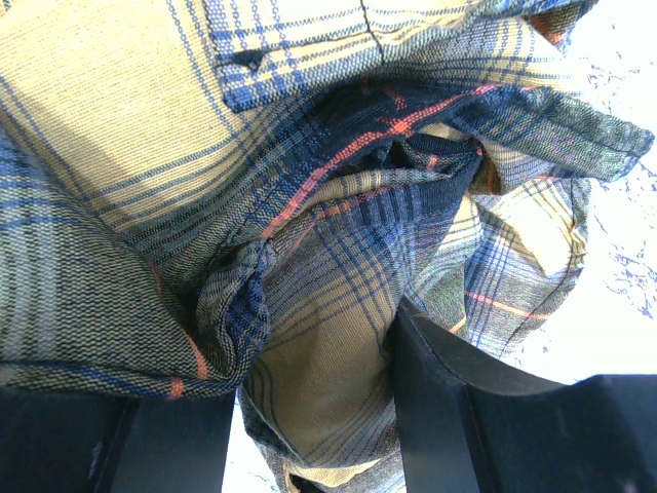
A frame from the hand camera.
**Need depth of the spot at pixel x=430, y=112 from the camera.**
85 mm.

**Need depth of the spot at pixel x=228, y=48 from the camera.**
65 mm.

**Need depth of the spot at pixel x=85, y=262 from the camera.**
60 mm.

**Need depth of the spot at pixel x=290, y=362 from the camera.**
105 mm.

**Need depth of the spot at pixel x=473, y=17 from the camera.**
71 mm.

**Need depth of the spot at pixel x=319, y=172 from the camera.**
83 mm.

